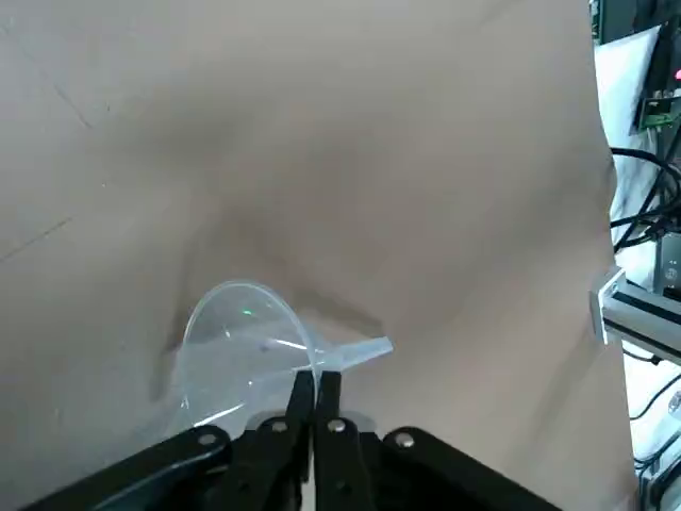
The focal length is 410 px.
> Does the gap between the lens and pixel (526,236) exceed 20 centimetres?
yes
> What distance is pixel (43,435) from the camera at? [cm]
~18.8 centimetres
> Quick one: depth of pixel (87,179)? [cm]
~16.5 centimetres
> As seen in the photo, which lies farther from the camera: pixel (9,333) or pixel (409,342)?
pixel (409,342)
> Is pixel (552,362) in front of pixel (40,78), as seen from the camera?
no
